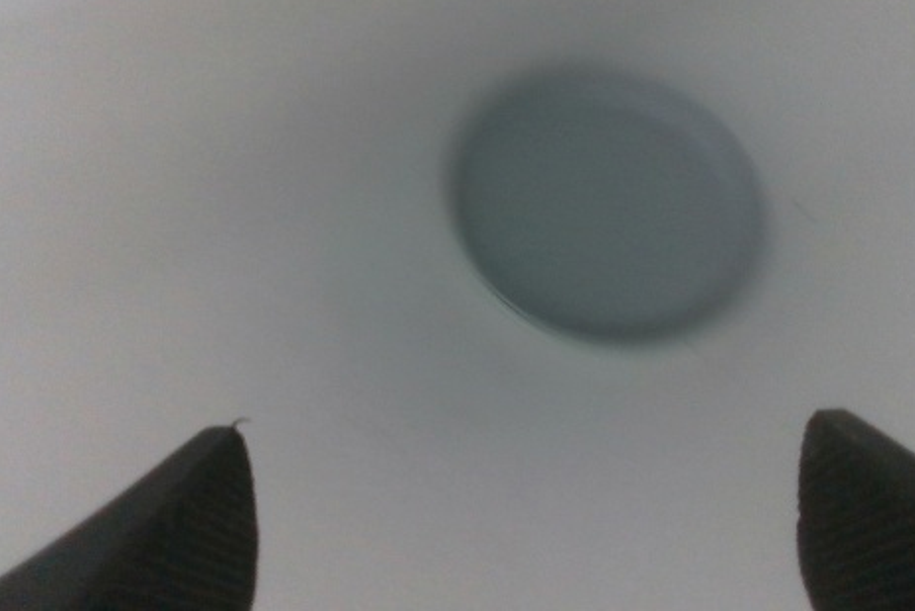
What lateral offset separates the grey bowl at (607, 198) from the gripper's fingertips (m)? Return JSON. Count right as positive.

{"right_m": 0.062}

